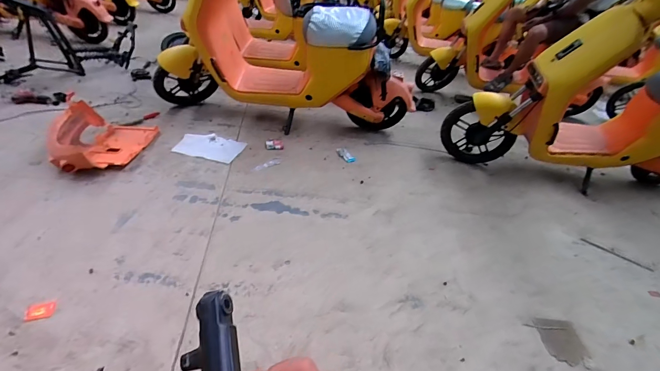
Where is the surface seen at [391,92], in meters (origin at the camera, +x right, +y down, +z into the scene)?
(0.323, -0.488, 1.743)

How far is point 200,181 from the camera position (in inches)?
58.53

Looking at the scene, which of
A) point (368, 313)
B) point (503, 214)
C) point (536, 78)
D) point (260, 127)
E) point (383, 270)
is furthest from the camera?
point (260, 127)

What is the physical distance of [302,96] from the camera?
1.832m

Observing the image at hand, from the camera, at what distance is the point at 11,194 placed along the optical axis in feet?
4.135

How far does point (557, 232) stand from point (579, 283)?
21.5 centimetres

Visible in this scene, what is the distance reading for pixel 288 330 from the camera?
0.987 m

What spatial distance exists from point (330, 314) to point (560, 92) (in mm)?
1207

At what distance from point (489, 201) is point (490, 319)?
0.659 m

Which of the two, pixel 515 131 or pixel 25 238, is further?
pixel 515 131

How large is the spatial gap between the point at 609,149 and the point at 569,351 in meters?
1.036

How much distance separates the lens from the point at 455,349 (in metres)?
1.004

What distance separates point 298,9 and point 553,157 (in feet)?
5.313

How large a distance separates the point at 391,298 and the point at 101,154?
137.9cm

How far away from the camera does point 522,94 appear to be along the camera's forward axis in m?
1.524

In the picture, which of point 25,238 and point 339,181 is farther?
point 339,181

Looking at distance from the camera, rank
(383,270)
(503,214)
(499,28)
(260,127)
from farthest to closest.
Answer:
(499,28)
(260,127)
(503,214)
(383,270)

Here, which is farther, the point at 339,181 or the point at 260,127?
the point at 260,127

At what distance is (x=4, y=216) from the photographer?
116.8cm

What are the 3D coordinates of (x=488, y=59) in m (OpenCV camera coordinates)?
(1.103, -0.873, 2.313)

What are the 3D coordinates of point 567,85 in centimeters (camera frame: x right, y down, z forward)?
(90.3, -37.9, 126.8)

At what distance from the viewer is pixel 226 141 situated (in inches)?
69.13

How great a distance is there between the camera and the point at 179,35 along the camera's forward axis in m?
2.391
